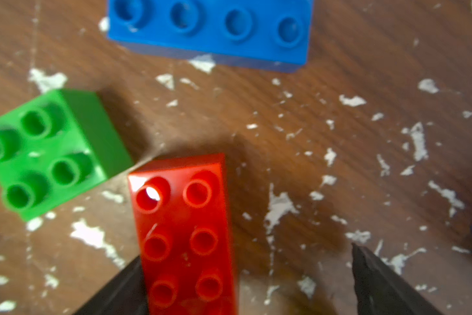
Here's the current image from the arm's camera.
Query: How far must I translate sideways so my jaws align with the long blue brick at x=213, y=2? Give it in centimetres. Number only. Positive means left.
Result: +1
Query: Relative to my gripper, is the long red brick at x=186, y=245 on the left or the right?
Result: left
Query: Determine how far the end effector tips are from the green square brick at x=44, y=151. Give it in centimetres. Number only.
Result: 8
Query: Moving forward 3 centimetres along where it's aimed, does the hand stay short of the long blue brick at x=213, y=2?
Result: no
